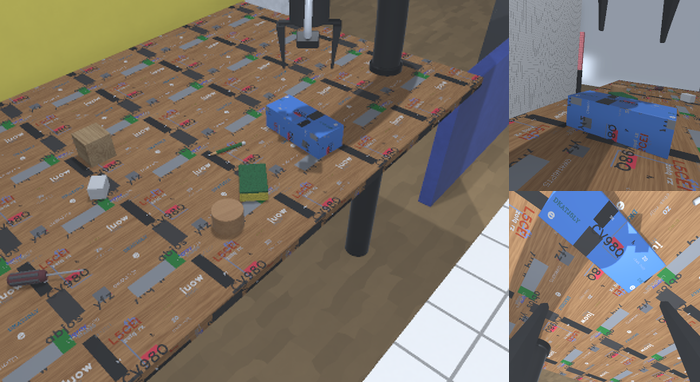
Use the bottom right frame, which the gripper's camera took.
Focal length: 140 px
distant one of the box at pixel (602, 235), the point at (696, 248) = point at (696, 248)
the point at (624, 308) or the point at (642, 234) farther away = point at (624, 308)
the point at (685, 228) distance to camera (inches) = 9.5
the point at (672, 250) vs the point at (619, 306) nearer = point at (672, 250)
the point at (581, 347) depth (from camera) (inches) = 17.3
